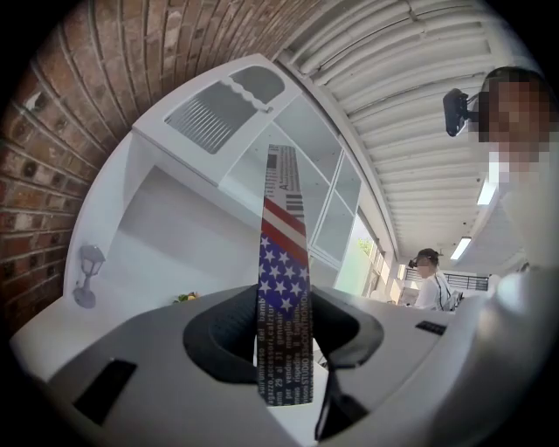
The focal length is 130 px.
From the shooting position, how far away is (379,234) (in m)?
2.795

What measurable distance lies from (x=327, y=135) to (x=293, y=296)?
839 millimetres

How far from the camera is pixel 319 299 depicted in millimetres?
77

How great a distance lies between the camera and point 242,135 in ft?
1.113

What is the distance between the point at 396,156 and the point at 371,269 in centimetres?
270.6

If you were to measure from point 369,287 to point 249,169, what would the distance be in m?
3.969

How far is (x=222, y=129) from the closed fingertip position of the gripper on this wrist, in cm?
41.6

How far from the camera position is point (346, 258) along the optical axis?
2056mm

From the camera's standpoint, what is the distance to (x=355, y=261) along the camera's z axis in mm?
2294

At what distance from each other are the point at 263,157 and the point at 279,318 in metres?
0.664

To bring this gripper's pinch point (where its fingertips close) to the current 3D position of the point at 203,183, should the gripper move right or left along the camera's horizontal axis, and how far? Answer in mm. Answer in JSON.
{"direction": "left", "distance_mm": 229}

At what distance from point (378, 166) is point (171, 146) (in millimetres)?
2336

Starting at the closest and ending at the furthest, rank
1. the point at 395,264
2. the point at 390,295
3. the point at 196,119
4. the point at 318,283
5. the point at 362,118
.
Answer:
1. the point at 196,119
2. the point at 318,283
3. the point at 362,118
4. the point at 390,295
5. the point at 395,264

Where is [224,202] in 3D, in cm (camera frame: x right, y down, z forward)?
(-19.2, -6.9, 43.6)

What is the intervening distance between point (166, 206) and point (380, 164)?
2409 mm

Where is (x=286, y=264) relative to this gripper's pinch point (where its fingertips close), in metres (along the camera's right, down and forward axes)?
(-0.003, -0.023, -0.018)

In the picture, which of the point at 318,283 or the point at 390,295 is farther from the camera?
the point at 390,295

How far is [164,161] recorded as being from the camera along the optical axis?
0.987 feet

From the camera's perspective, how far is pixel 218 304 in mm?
64

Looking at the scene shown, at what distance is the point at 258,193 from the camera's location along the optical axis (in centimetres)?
65.7

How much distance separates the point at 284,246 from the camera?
0.317 ft

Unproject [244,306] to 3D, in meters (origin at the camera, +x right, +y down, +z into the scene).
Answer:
(-0.023, 0.054, 0.075)

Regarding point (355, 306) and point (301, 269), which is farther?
point (301, 269)

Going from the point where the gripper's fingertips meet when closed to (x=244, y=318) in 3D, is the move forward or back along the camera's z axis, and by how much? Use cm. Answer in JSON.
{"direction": "back", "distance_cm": 3.7}

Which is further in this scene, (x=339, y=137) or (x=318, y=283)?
(x=339, y=137)

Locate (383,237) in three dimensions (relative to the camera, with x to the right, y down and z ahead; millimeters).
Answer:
(2603, 357, 2809)

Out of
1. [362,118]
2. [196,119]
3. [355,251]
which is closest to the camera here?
[196,119]
